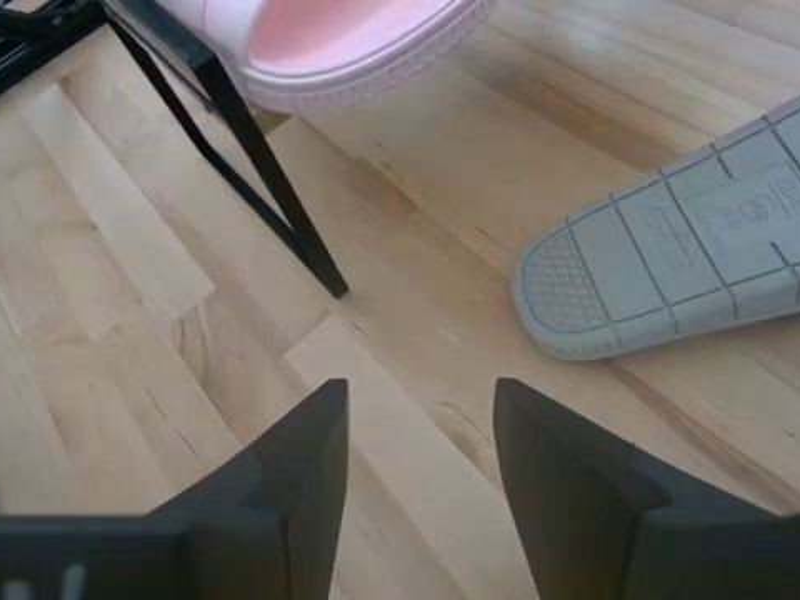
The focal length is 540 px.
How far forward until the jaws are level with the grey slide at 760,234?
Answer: Around 14.4 cm
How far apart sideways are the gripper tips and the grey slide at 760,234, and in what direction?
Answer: 16.5 cm to the right
